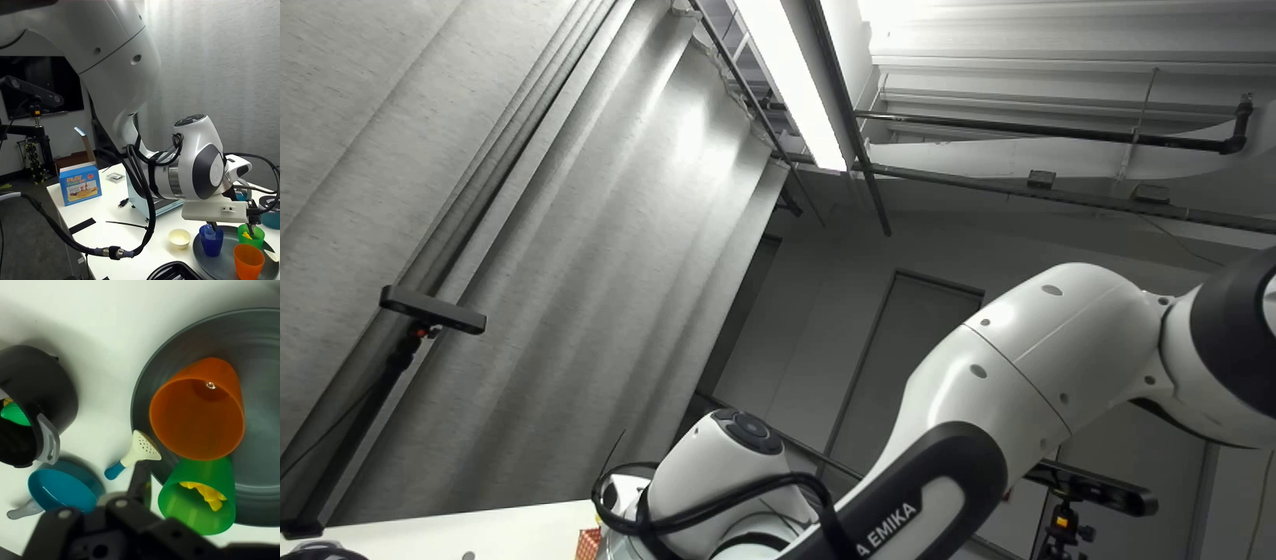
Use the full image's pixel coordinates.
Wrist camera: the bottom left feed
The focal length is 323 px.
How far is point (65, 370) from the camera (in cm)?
37.0
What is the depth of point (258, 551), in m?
0.094
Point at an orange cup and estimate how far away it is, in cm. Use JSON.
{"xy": [197, 415], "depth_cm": 31.6}
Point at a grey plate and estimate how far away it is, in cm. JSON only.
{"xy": [270, 389], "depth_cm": 31.4}
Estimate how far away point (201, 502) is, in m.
0.358
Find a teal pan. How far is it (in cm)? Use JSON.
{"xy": [65, 486], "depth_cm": 49.1}
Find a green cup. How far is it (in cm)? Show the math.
Pixel: (195, 499)
Endpoints: (158, 497), (235, 495)
Apparent size = √((235 − 158)² + (497 − 495)²) = 77 px
Actual size ≈ 8.0 cm
Distance from the camera = focal length × actual size / apparent size = 323 × 8.0 / 77 = 33.6 cm
